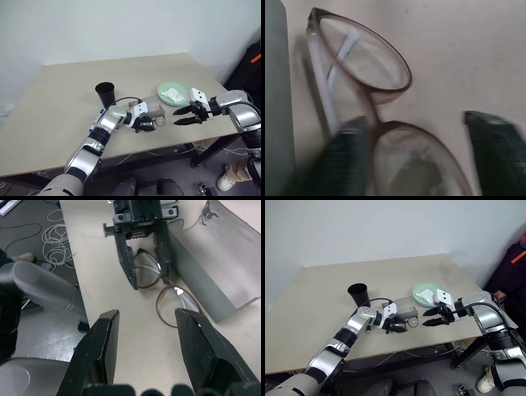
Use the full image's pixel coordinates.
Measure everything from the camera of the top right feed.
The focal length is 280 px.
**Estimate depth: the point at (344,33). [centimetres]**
13.8 cm from the camera.

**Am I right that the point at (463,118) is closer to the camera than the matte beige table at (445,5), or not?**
yep

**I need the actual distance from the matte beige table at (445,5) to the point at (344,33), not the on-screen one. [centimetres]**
roughly 6.3 cm

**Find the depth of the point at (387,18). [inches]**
Around 5.9 in.

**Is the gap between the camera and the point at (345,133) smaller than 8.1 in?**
yep

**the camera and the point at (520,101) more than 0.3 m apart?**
nope

